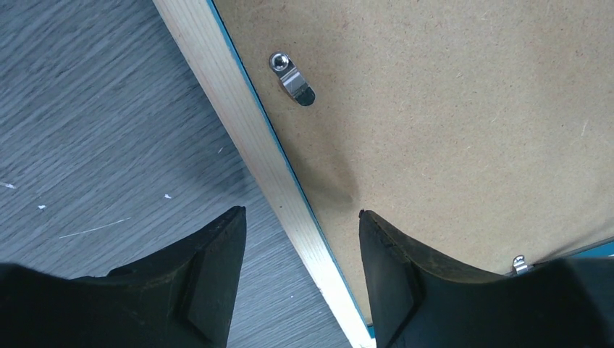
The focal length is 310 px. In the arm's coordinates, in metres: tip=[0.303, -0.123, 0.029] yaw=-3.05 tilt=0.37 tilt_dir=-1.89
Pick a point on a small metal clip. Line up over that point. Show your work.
Small metal clip: pixel (295, 83)
Going straight down, the gripper lands at: (301, 213)
Error right in the picture ~ -0.001 m
Error up in the picture ~ 0.060 m
Picture right, in the arm's axes = (cos(yaw), sin(yaw)) = (cos(-3.05), sin(-3.05)) = (-0.996, -0.091)
Picture up, in the arm's axes = (-sin(yaw), cos(yaw)) = (0.091, -0.996)
Move = error right * picture right + error up * picture up = -0.001 * (-0.996, -0.091) + 0.060 * (0.091, -0.996) = (0.006, -0.060) m
Target = tip + move = (0.303, -0.123) + (0.006, -0.060) = (0.309, -0.183) m
Distance to move = sqrt(0.006**2 + (-0.060)**2) = 0.060 m
Already lined up (within 0.02 m)? 0.060 >= 0.02, so no
